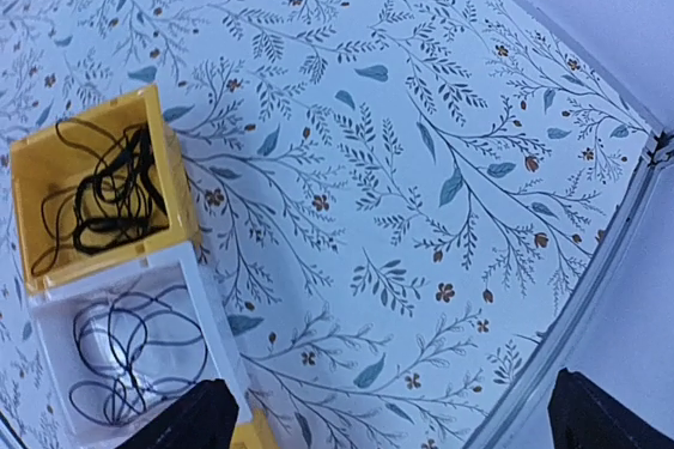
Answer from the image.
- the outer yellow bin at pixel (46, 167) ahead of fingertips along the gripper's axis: 18.6 cm
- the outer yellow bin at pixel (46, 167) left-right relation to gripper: left
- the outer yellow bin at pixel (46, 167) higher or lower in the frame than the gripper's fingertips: higher
